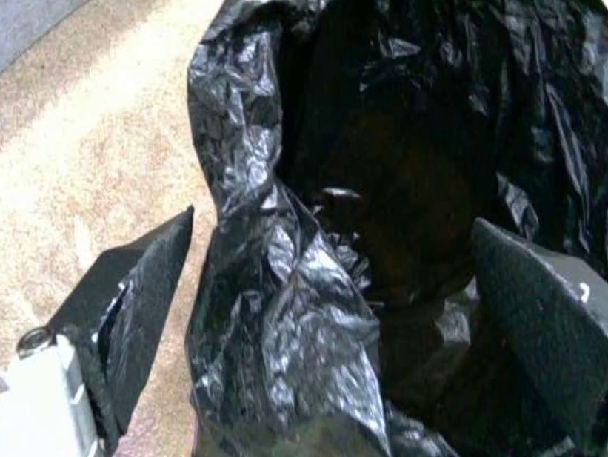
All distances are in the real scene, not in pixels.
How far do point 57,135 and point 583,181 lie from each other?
446 mm

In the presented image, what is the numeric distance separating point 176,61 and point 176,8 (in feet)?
0.226

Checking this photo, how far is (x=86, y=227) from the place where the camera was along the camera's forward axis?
13.88 inches

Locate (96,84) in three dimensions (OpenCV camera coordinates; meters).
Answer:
(-0.233, -0.121, 0.408)

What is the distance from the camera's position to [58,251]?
337 millimetres

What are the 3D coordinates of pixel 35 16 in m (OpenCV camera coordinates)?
(-0.278, -0.165, 0.377)

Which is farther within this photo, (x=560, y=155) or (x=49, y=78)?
(x=49, y=78)

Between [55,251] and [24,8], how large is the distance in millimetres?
187

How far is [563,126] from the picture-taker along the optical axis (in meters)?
0.196

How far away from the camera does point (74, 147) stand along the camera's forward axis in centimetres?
37.7

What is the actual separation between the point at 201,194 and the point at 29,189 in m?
0.160

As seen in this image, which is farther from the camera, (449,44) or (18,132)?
(18,132)

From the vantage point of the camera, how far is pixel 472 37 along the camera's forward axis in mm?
210

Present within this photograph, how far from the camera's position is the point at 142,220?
1.221 ft

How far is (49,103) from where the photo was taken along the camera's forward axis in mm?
381

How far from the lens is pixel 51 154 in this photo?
0.366 metres

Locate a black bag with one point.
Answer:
[275, 320]

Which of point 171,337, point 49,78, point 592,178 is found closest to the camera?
point 592,178
